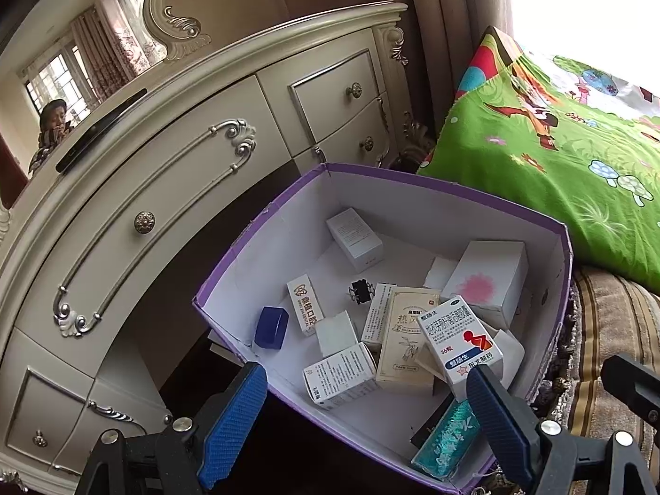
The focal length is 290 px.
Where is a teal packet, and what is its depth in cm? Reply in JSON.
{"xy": [445, 440], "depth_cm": 18.6}
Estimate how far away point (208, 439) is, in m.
0.06
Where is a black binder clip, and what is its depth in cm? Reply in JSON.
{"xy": [361, 291], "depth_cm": 32.6}
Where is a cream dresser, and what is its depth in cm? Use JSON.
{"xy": [182, 195], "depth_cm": 30.1}
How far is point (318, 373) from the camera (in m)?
0.27
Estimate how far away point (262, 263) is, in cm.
33.3
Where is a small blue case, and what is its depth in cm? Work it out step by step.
Location: (272, 328)
Opposite edges: (266, 349), (276, 307)
Size in pixels = √((276 - 266)² + (349 - 307)²) = 43 px
Physical size ≈ 5.2 cm
Depth = focal length · physical size / size in pixels = 290 · 5.2 / 43 = 35.1 cm
